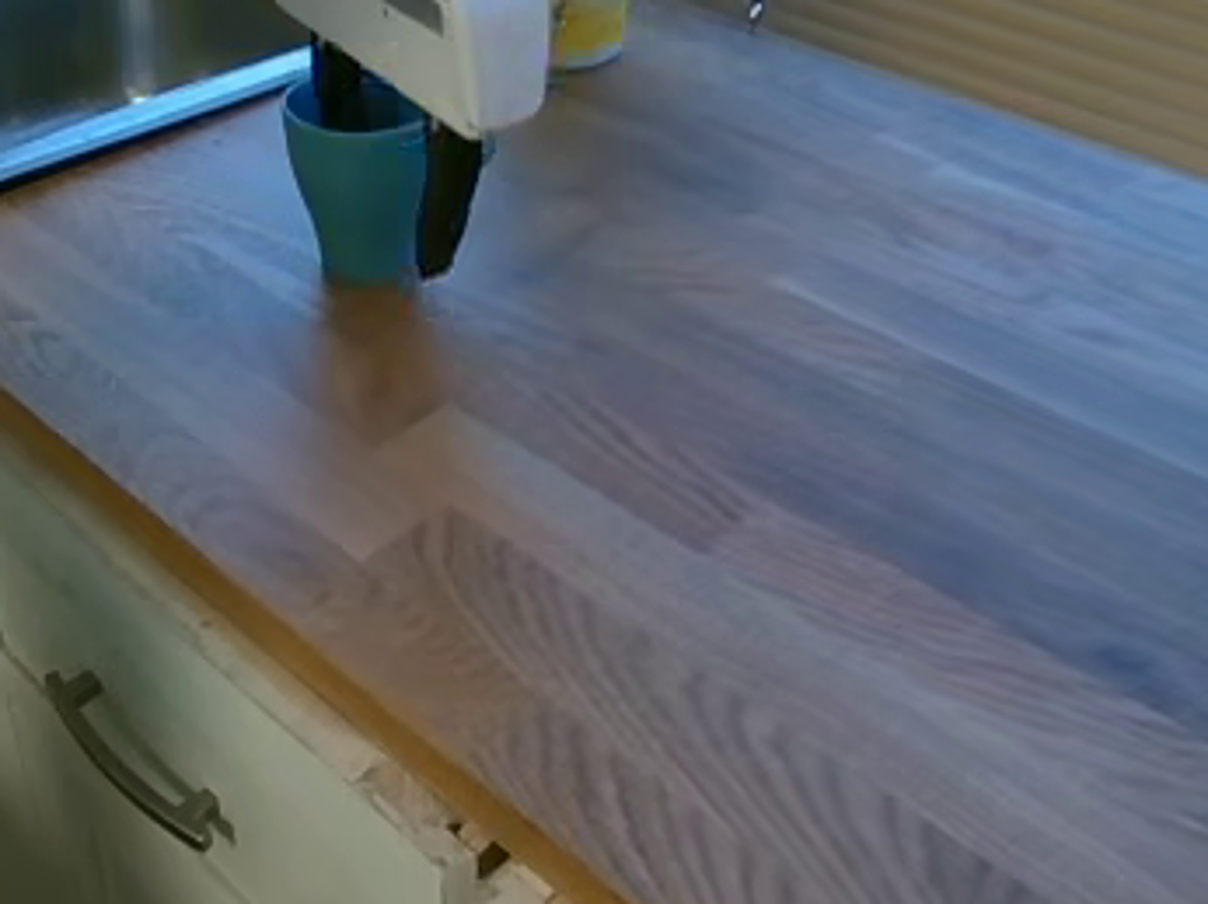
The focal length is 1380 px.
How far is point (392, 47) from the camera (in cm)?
62.1
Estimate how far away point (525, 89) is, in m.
0.578
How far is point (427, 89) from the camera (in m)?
0.603
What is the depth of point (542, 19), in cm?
57.1
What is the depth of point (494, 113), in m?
0.575
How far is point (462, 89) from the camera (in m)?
0.576
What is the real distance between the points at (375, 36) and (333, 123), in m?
0.090
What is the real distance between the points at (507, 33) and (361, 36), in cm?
10.4
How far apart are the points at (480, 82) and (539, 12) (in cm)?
3.9
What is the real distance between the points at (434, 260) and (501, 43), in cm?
13.7
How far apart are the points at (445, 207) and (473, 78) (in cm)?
9.6
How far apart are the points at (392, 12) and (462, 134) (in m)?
0.062
